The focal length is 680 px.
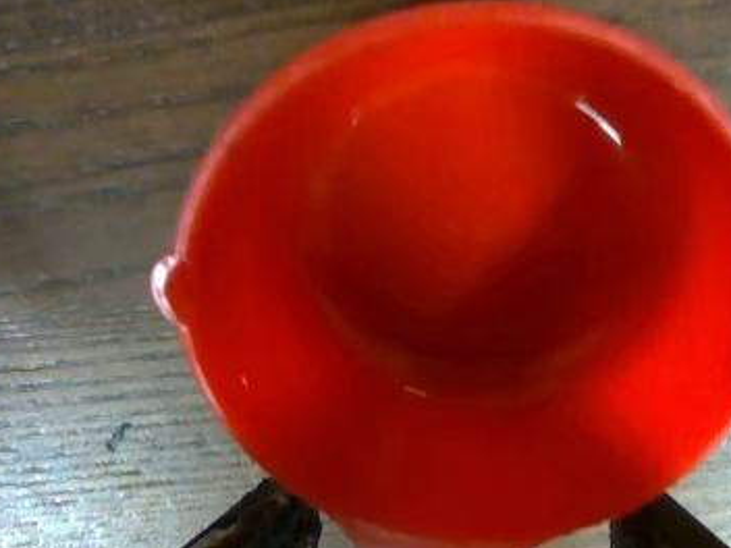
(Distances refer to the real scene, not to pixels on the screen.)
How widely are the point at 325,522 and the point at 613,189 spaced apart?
6.7 cm

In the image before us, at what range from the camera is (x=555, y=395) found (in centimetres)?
8.7

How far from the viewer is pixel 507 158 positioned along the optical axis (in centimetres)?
8.3

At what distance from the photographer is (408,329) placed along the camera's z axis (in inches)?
3.65

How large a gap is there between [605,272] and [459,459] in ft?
0.10

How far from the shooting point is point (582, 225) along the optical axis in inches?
3.33

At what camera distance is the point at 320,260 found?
9.0cm

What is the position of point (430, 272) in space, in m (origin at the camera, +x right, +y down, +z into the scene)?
(0.009, 0.000, 0.090)

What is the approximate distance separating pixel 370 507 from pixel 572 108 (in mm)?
52

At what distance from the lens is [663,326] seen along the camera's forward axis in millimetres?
78

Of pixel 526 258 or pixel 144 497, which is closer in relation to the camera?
pixel 526 258

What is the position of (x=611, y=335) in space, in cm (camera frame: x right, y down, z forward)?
(3.2, 0.8, 8.5)

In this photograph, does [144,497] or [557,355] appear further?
[144,497]

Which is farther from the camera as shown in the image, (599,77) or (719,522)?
(719,522)

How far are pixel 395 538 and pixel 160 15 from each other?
0.07 metres

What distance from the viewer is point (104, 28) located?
91 mm

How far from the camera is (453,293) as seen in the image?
91mm

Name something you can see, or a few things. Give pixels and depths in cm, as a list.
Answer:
- red scoop (476,270): 9.0 cm
